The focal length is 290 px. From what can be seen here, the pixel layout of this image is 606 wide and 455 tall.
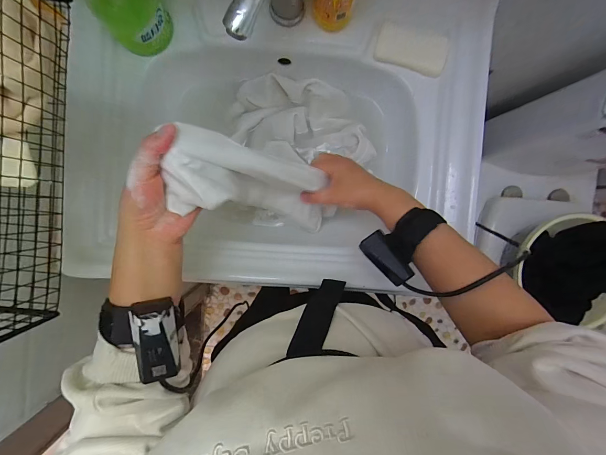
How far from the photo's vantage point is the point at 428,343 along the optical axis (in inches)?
13.38

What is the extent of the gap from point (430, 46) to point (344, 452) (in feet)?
1.73

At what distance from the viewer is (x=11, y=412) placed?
37.7cm

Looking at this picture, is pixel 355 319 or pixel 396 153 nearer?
pixel 355 319

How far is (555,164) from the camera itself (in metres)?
0.76

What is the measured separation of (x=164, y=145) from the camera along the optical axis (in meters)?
0.26

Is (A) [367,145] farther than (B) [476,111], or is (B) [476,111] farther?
(A) [367,145]

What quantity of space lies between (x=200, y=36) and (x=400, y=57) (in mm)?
311

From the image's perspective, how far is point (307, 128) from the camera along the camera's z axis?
524 millimetres

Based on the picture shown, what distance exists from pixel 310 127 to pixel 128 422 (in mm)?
473

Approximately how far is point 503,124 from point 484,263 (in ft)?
2.29

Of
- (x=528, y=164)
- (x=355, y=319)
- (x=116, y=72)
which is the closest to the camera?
(x=355, y=319)

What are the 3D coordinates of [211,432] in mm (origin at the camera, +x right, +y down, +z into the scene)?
(-55, 123, 176)

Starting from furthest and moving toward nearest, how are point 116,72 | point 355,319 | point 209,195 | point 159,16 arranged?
point 116,72 > point 159,16 > point 355,319 > point 209,195

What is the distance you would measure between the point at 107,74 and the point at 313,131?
329mm

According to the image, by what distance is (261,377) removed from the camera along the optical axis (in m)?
0.22

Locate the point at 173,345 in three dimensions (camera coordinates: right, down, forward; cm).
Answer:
(-11.2, 10.2, 25.5)

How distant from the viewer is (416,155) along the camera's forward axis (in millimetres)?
476

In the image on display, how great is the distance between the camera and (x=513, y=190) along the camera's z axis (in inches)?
33.85

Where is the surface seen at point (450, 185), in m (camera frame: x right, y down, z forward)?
(0.229, -0.065, 0.458)

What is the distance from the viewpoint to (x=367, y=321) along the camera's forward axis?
31.8cm

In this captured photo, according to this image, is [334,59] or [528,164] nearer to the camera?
[334,59]

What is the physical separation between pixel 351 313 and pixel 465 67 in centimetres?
40.7
